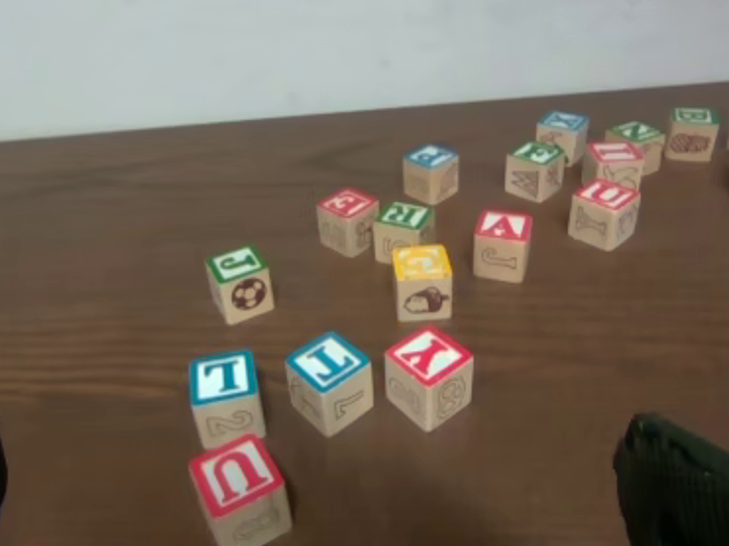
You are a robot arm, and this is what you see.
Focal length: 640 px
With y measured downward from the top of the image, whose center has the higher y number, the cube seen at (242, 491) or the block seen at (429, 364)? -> the cube
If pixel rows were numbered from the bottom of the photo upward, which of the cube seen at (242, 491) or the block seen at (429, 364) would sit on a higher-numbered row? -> the block
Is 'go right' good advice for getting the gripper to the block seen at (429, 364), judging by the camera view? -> yes
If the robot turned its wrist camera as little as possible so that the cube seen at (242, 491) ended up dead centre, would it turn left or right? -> left
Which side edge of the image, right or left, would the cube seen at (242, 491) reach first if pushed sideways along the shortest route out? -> left
